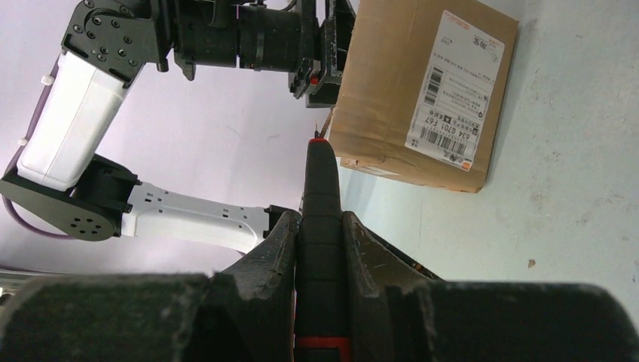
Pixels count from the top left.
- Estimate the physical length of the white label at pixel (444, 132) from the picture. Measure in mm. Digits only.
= 129
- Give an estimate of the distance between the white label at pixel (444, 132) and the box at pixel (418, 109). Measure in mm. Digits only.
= 34
